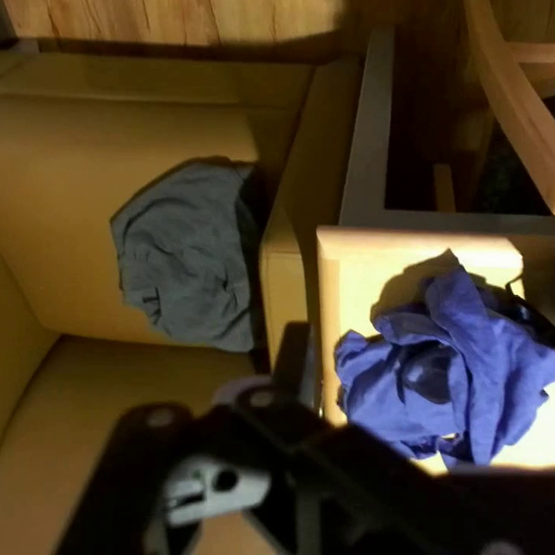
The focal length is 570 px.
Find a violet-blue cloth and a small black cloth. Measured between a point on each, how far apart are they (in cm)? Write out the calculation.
Violet-blue cloth: at (426, 376), depth ≈ 57.6 cm
Small black cloth: at (186, 232), depth ≈ 86.4 cm
Difference in the image plane ≈ 37.2 cm
Depth difference = 86.4 - 57.6 = 28.8 cm
Total distance = √(difference in the image plane² + depth difference²) = √(37.2² + 28.8²) = 47.0 cm
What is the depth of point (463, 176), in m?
1.320
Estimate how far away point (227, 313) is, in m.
0.954
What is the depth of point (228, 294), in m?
0.919
